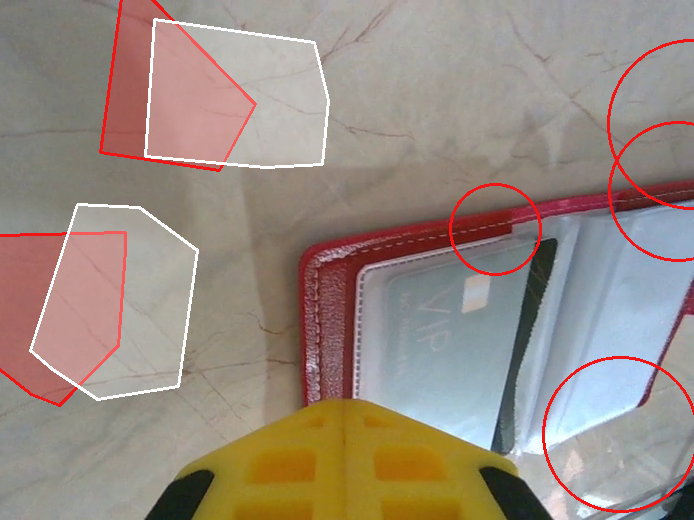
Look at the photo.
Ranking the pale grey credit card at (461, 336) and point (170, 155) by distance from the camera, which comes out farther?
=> The pale grey credit card at (461, 336)
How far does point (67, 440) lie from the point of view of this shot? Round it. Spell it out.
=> Four inches
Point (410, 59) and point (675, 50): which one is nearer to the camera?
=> Point (410, 59)
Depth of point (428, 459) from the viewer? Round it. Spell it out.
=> Three inches
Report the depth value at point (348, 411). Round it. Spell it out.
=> Three inches
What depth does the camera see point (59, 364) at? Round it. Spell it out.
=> Three inches
